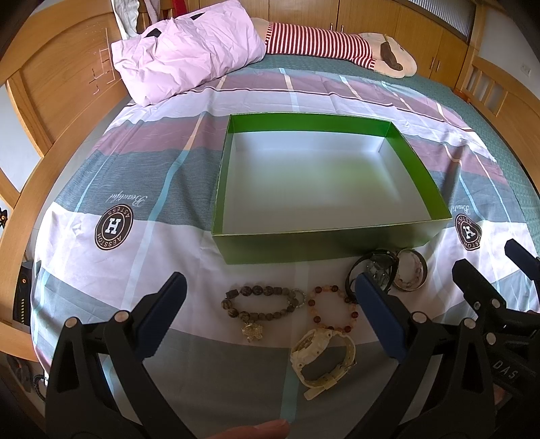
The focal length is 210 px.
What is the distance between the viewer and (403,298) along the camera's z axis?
0.20 meters

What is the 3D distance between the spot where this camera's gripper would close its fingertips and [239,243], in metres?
0.06

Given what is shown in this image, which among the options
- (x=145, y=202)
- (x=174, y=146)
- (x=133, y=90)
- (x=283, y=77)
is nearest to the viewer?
(x=145, y=202)

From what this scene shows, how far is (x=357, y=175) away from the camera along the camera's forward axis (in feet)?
1.03

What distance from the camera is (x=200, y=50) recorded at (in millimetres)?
445

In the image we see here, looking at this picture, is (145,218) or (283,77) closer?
(145,218)

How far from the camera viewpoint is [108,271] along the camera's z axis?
217mm

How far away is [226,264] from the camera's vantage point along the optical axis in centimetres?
23.3

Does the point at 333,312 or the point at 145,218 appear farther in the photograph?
the point at 145,218

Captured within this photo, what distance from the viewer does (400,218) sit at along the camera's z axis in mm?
267

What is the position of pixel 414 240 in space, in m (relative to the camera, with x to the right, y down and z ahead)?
(0.186, 0.032, 0.218)

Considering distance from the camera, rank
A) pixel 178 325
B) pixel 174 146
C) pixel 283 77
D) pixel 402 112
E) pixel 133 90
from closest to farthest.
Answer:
1. pixel 178 325
2. pixel 174 146
3. pixel 133 90
4. pixel 402 112
5. pixel 283 77

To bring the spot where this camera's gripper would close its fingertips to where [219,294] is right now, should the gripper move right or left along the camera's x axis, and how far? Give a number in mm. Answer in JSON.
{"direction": "left", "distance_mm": 55}

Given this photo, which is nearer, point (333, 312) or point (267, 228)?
point (333, 312)

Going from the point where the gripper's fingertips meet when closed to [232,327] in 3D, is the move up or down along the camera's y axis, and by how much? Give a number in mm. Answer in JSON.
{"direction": "down", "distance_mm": 84}

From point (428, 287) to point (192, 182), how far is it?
378mm

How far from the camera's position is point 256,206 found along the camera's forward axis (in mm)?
278

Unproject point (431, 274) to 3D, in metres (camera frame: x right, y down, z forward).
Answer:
(0.227, 0.083, 0.218)

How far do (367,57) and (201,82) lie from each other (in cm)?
77.6

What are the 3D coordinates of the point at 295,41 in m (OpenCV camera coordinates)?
(0.119, -0.793, 0.695)

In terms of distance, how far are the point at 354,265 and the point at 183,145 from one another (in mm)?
347

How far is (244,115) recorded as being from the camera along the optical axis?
0.29m

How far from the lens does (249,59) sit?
0.60m

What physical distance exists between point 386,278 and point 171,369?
0.27m

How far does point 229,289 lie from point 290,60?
873 millimetres

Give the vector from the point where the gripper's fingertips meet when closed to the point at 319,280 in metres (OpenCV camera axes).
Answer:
(0.057, 0.040, 0.093)

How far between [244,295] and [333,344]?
112 mm
